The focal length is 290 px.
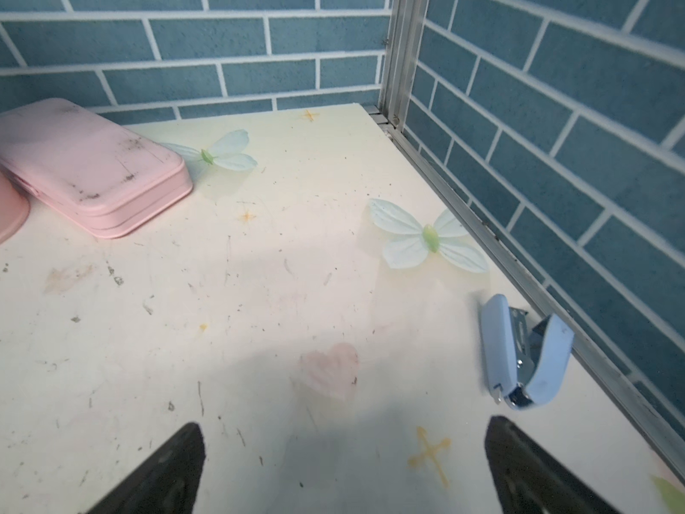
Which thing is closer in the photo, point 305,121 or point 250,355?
point 250,355

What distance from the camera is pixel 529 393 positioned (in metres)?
0.151

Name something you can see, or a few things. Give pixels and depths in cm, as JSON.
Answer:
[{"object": "pink case", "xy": [82, 169], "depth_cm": 23.1}, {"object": "light blue stapler", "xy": [519, 351], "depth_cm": 16.6}]

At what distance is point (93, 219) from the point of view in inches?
8.33

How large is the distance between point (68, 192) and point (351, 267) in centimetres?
21.7

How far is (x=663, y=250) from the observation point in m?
0.196

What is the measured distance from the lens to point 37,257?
214mm

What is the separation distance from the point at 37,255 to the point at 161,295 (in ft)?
0.348

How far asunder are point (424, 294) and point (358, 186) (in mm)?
131

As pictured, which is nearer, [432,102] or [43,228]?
[43,228]

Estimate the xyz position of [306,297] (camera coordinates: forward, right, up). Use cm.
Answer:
(20.6, -2.6, -2.7)

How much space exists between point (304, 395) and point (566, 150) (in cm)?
27.3

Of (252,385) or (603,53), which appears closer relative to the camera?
(252,385)

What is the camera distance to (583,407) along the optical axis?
16.9cm

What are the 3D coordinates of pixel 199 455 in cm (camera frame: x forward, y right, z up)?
(8.8, -4.5, -5.8)

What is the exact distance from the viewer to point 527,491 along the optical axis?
7.1 centimetres

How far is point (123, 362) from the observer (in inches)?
6.63

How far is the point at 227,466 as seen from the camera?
0.455ft
